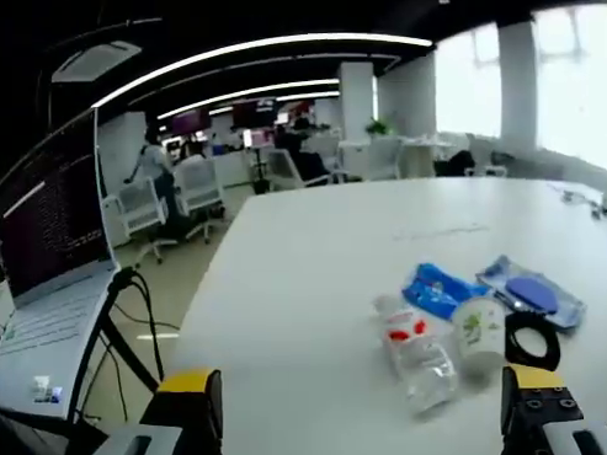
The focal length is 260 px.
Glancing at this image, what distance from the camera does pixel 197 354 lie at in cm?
33.9

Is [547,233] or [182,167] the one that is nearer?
[547,233]

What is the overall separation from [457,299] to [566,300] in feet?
0.738

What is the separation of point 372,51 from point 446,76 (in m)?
1.824

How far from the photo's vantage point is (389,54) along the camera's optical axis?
176.16 inches

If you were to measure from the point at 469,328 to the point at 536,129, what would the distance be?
307.0 centimetres

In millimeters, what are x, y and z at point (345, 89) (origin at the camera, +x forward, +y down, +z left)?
(5193, -3107, -782)

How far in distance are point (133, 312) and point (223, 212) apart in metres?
1.894

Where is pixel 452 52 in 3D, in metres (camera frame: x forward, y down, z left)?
(3.047, -3.004, -2.188)

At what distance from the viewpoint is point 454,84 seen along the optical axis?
3198 millimetres

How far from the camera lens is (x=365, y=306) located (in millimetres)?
388

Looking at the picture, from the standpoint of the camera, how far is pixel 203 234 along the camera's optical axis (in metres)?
3.142

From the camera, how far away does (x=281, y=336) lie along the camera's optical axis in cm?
35.7

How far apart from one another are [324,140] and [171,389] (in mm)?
3069

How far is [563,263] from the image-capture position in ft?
1.205

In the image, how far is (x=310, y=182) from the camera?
2.215 m

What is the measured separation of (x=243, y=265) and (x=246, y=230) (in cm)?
21.5

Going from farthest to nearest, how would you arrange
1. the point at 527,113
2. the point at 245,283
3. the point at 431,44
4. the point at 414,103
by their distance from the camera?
the point at 414,103, the point at 431,44, the point at 527,113, the point at 245,283

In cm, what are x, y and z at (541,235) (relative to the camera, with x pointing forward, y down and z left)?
(50.1, -0.2, -64.8)

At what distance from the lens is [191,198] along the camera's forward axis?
2659 mm

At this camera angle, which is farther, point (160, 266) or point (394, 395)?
point (160, 266)

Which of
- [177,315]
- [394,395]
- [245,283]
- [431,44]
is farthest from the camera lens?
[431,44]

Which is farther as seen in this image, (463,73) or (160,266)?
(463,73)
